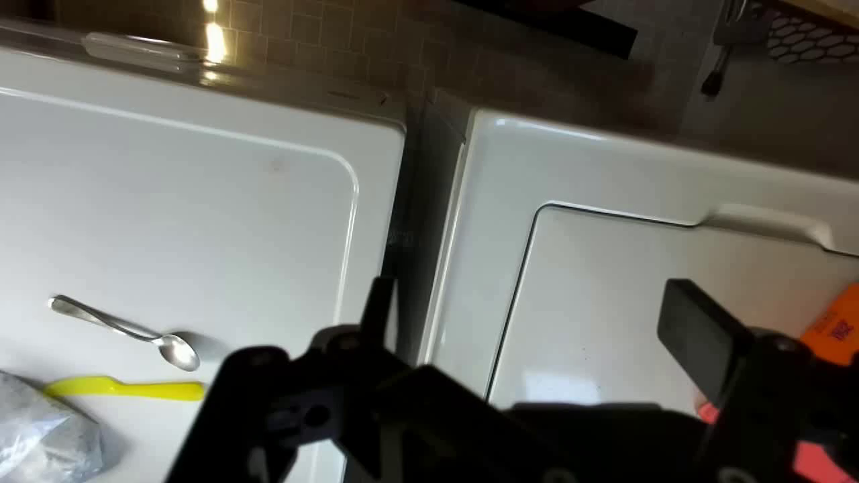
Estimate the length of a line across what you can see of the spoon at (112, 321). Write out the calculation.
True size: about 15.9 cm
Endpoints: (55, 296), (199, 361)
Size in the image = sqrt((199 - 55)^2 + (361 - 296)^2) = 158 px
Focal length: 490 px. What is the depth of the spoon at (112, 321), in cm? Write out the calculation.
Distance from the camera = focal length * true size / size in the image = 490 * 15.9 / 158 = 49.3 cm
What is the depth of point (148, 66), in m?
0.50
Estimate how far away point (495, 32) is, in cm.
128.9
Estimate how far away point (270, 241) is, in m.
0.51
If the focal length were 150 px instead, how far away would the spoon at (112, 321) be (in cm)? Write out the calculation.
Distance from the camera = focal length * true size / size in the image = 150 * 15.9 / 158 = 15.1 cm
